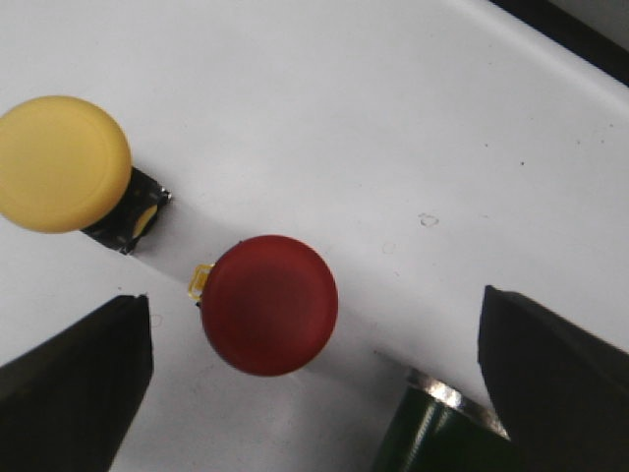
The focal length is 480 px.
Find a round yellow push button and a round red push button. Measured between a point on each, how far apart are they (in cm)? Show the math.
Round yellow push button: at (62, 163), depth ≈ 13.2 cm
Round red push button: at (270, 303), depth ≈ 13.4 cm
Difference in the image plane ≈ 6.8 cm
Depth difference = 13.4 - 13.2 = 0.2 cm
Distance = √(difference in the image plane² + depth difference²) = √(6.8² + 0.2²) = 6.8 cm
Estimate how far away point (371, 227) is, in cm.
22.1
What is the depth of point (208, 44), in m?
0.223
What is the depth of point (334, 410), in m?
0.204
